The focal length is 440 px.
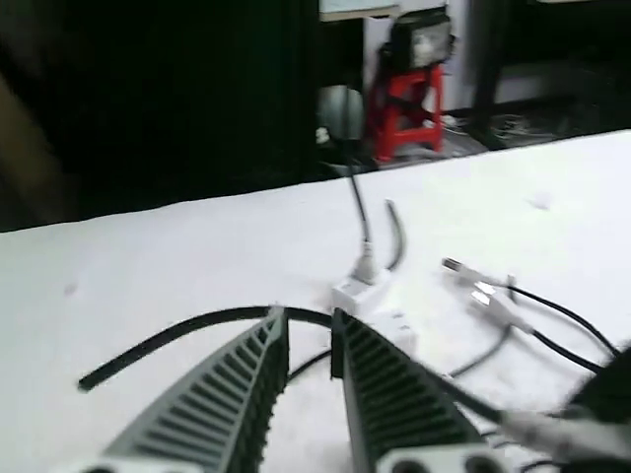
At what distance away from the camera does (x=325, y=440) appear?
10.71 inches

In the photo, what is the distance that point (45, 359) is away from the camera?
0.338 metres

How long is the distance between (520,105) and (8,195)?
8.086 ft

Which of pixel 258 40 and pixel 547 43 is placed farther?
pixel 547 43

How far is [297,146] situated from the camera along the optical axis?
0.670 meters

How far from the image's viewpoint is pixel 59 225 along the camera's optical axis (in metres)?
0.496

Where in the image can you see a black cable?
(176, 335)

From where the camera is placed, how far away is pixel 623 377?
11.2cm

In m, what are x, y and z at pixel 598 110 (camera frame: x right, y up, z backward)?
(1.530, 0.685, -2.415)

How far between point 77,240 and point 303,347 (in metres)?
0.286

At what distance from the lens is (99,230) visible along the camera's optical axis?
483 mm

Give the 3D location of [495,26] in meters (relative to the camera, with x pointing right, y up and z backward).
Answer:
(0.916, 1.080, -2.284)

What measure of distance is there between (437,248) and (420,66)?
2000 millimetres

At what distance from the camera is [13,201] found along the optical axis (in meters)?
0.936

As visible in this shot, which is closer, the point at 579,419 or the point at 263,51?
the point at 579,419

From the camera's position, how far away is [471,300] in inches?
14.26

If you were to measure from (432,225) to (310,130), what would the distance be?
28.7cm

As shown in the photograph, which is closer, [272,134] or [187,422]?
[187,422]
